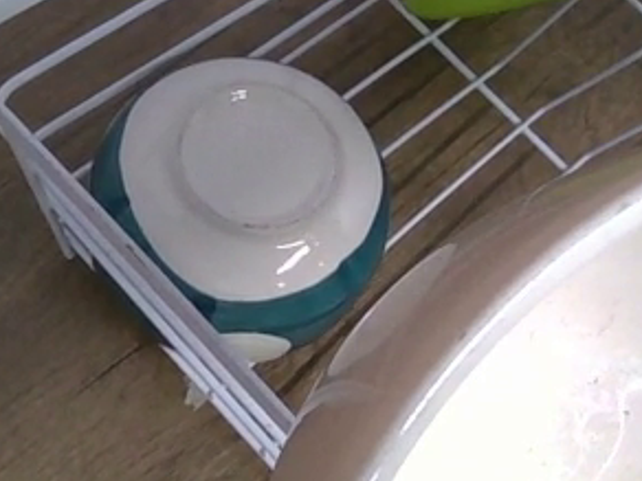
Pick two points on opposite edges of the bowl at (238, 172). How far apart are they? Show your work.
True size ≈ 10.3 cm
Opposite edges: (157, 83), (356, 297)
Size in pixels = sqrt((356 - 157)^2 + (297 - 83)^2) = 292 px
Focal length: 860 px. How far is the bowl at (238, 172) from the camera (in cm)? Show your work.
Distance from the camera = focal length * true size / size in pixels = 860 * 10.3 / 292 = 30.3 cm
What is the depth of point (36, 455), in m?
0.317
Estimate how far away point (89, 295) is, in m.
0.344
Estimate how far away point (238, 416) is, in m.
0.333
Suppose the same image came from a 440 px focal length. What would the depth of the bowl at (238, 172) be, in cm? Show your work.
Distance from the camera = focal length * true size / size in pixels = 440 * 10.3 / 292 = 15.5 cm
